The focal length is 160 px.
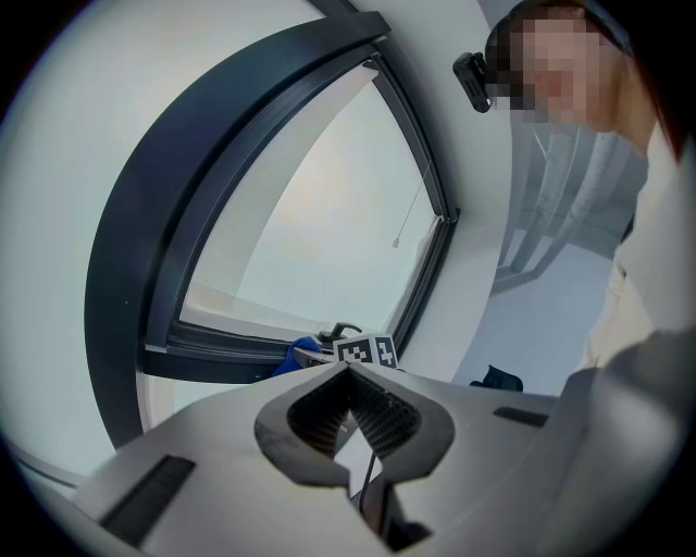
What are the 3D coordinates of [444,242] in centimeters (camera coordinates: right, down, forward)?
(51.0, -19.5, 77.3)

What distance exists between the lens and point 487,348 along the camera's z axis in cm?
105.2

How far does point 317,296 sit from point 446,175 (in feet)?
2.384

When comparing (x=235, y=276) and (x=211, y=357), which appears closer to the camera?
(x=211, y=357)

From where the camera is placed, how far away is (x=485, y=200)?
0.622 m

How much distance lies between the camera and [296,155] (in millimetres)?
272

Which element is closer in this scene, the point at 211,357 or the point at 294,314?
the point at 211,357

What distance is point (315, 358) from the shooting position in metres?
0.272

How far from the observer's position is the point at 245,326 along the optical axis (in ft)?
0.937

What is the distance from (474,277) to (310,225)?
0.765 m

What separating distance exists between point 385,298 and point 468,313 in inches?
15.66

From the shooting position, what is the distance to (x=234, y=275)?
0.268 m

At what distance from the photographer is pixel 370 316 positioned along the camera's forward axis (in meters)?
0.622

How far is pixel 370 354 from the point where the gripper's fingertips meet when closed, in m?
0.125

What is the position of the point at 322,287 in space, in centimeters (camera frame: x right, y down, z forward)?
(-6.2, 2.2, 42.3)

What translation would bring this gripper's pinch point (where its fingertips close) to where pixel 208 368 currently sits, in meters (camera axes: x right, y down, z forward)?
(-0.233, 0.092, 0.091)

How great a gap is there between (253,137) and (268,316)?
32.6 cm

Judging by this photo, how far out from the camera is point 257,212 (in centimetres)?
26.4

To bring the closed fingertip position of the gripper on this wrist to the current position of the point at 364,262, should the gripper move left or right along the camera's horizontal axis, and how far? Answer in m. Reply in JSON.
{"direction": "right", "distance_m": 0.049}

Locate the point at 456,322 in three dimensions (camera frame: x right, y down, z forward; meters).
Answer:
(0.500, 0.197, 0.655)

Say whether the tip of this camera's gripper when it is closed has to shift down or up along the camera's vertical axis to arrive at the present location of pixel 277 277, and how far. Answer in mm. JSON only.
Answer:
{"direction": "up", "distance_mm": 56}

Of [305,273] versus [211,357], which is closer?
[211,357]

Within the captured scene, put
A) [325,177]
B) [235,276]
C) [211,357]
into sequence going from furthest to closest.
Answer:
[325,177] → [235,276] → [211,357]

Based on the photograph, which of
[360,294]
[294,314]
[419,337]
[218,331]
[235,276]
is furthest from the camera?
[419,337]

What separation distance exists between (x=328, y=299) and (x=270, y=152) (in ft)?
1.205

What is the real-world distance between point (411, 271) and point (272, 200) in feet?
2.205

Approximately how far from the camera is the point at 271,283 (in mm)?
325
